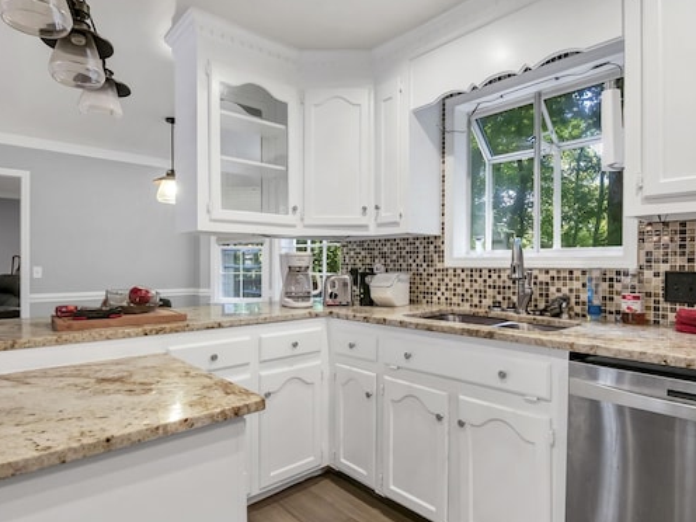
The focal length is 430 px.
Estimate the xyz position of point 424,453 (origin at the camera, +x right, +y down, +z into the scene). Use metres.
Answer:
(0.33, 0.83, 1.84)

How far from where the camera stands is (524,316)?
1.96 metres

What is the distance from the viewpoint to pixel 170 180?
11.5 ft

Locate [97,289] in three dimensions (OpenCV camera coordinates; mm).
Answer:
(-2972, 347, 5351)

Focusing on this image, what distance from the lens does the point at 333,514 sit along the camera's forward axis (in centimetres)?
199

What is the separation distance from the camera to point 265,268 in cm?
497

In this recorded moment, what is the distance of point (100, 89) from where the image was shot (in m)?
1.77

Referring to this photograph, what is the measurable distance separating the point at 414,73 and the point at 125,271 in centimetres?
462

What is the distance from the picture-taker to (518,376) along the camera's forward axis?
1.52 meters

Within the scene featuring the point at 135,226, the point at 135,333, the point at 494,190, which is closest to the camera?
the point at 135,333

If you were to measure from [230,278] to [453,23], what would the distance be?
4211mm

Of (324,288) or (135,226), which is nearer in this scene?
(324,288)

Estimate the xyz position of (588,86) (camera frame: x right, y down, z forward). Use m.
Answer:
(1.19, -0.87, 2.10)

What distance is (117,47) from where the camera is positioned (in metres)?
2.68

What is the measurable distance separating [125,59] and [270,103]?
103cm

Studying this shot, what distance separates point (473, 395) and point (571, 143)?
1.40 meters

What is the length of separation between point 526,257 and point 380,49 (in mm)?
1447

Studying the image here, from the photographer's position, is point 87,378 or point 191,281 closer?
point 87,378

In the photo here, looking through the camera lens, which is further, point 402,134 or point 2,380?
point 402,134

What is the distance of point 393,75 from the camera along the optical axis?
2.48m

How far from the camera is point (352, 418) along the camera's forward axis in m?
2.20

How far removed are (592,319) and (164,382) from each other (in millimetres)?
1709

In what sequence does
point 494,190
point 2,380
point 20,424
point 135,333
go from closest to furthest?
point 20,424, point 2,380, point 135,333, point 494,190
